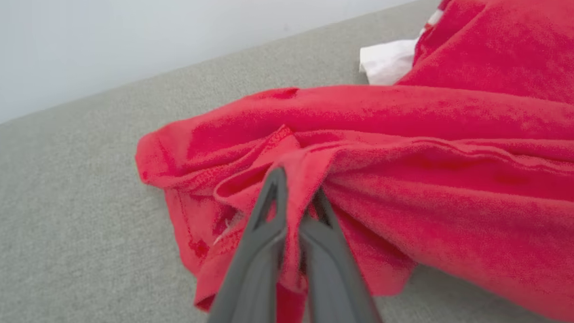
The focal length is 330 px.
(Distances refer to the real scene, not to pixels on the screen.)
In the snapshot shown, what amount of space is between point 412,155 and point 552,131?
0.072 metres

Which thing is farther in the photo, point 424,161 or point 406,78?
point 406,78

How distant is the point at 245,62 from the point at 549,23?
8.88 inches

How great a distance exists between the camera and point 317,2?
49.4cm

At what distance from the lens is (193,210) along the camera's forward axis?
0.176 meters

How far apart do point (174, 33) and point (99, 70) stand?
11.8cm

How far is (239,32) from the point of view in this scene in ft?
1.590

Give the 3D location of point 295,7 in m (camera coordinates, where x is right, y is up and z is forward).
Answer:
(0.012, 0.234, 0.488)

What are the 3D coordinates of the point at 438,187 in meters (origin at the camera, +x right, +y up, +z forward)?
(0.054, -0.009, 0.122)

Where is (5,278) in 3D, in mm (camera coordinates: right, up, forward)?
(-155, -65, 183)

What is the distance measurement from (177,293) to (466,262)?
0.410 feet

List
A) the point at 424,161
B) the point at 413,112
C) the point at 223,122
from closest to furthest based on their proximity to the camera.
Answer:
1. the point at 424,161
2. the point at 413,112
3. the point at 223,122

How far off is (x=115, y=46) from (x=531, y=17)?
0.462 metres

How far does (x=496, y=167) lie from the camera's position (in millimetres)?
133

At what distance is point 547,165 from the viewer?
13.6cm

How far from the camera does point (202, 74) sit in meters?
0.302

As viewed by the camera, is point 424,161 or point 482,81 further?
point 482,81

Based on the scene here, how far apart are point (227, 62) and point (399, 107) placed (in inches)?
8.00

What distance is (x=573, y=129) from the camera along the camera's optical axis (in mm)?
143

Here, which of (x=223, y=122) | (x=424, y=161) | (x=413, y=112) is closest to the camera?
(x=424, y=161)

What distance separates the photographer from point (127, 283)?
170 mm

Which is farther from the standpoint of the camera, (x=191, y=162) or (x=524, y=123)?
(x=191, y=162)

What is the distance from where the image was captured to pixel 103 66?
0.453m
